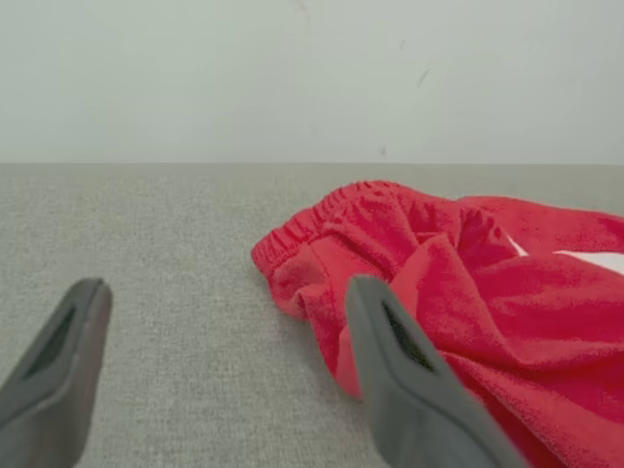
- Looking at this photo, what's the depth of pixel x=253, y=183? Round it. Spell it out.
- fifteen inches
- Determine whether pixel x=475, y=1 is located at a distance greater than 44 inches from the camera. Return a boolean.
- false
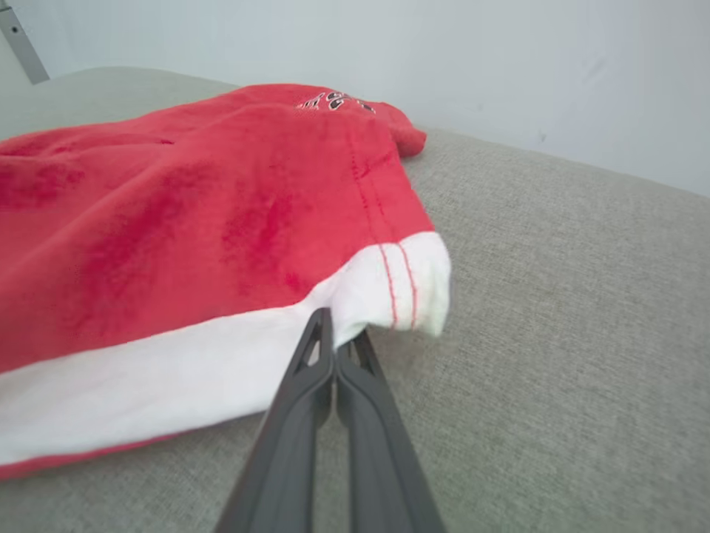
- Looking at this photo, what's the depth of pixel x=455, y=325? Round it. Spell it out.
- six inches
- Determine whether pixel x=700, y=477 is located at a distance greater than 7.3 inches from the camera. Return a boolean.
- false
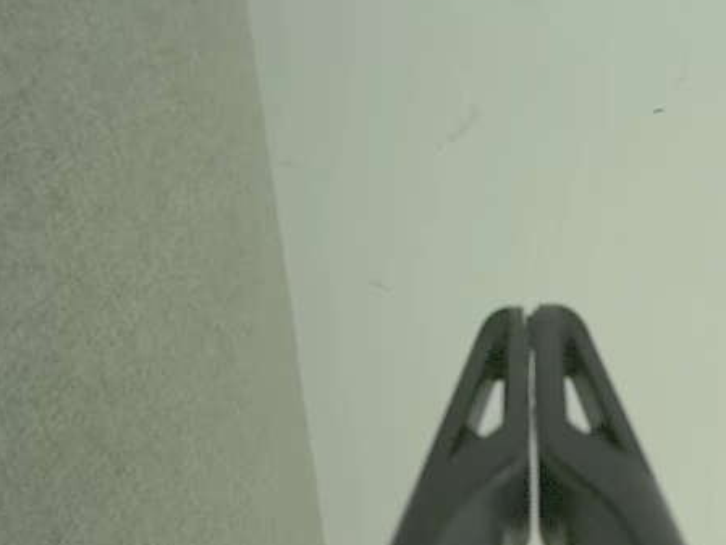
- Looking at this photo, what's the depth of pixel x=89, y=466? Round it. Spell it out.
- nine inches
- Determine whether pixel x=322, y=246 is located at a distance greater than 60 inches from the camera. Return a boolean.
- false
